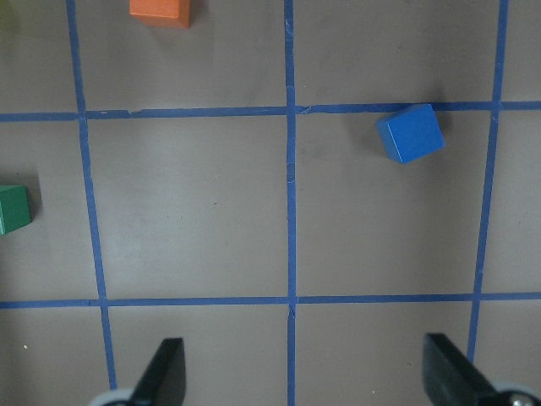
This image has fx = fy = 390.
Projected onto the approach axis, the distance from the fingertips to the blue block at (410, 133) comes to 0.265 meters.
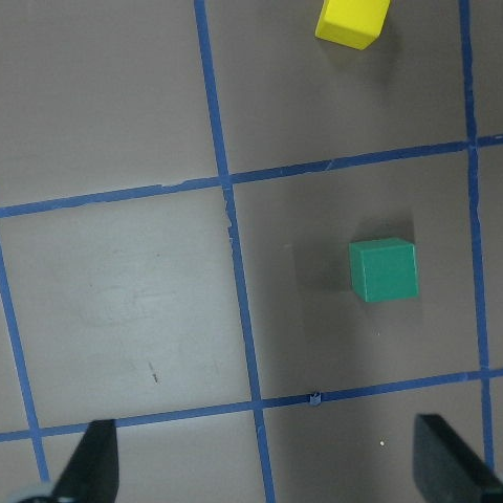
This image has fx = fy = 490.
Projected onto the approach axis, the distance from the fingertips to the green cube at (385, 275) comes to 0.283 meters.
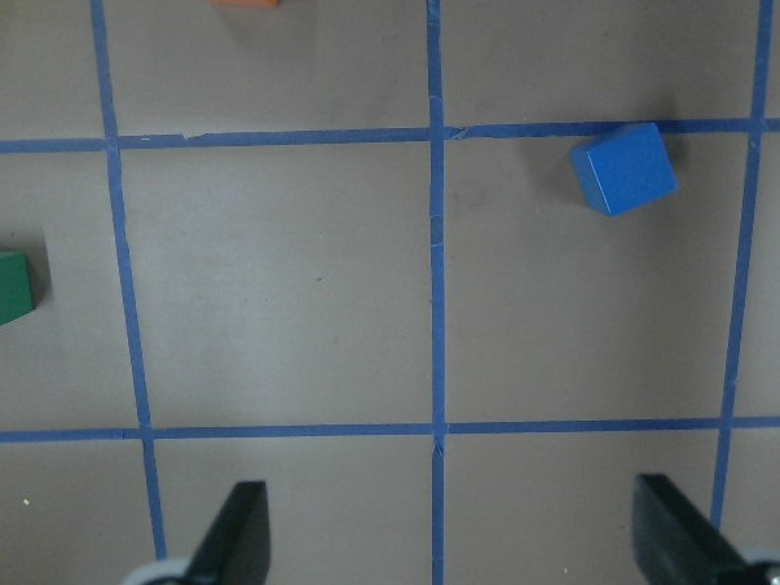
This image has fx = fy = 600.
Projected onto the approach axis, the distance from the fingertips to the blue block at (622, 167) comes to 0.255 meters.
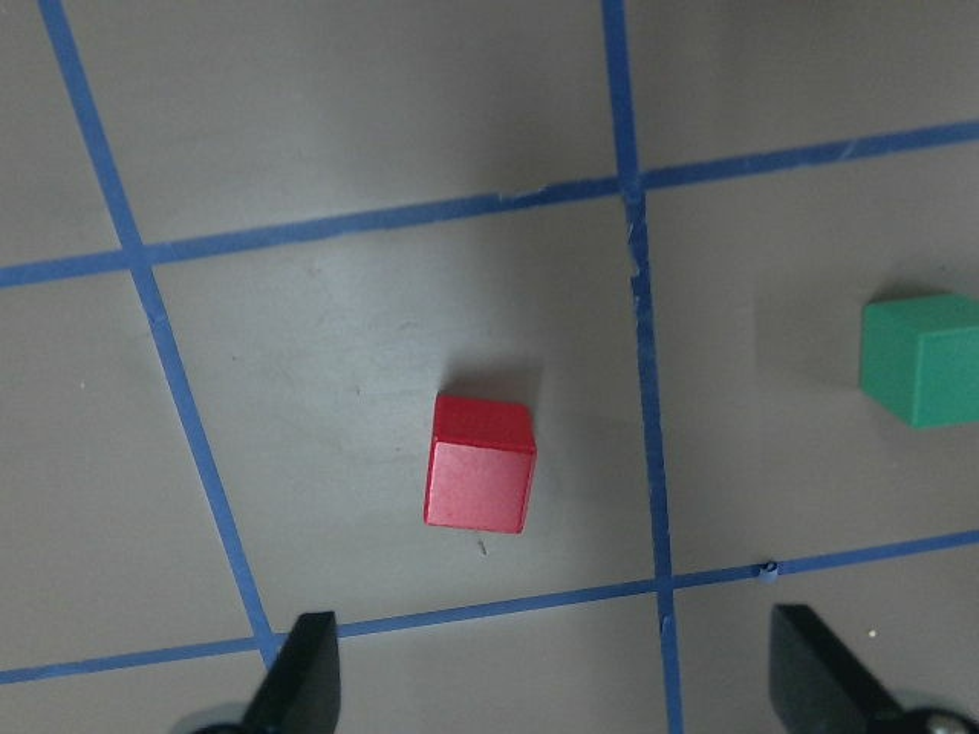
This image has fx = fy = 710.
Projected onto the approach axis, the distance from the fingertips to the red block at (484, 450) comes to 0.166 meters.
